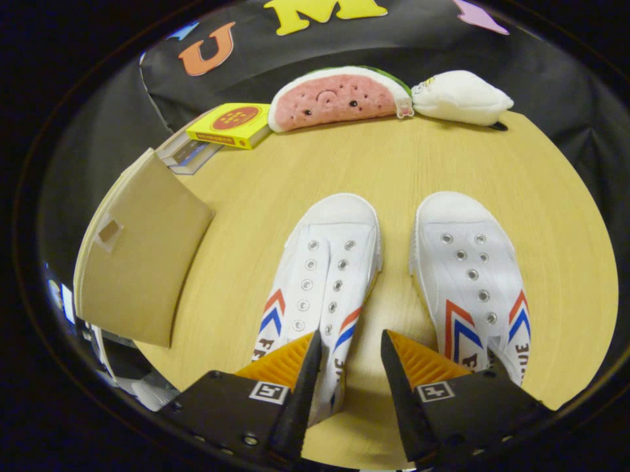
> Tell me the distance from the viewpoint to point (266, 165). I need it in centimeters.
Approximately 36.5 centimeters
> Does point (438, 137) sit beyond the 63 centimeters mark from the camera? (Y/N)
N
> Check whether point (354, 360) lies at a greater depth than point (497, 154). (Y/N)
N
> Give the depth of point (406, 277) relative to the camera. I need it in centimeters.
Approximately 17.6 centimeters
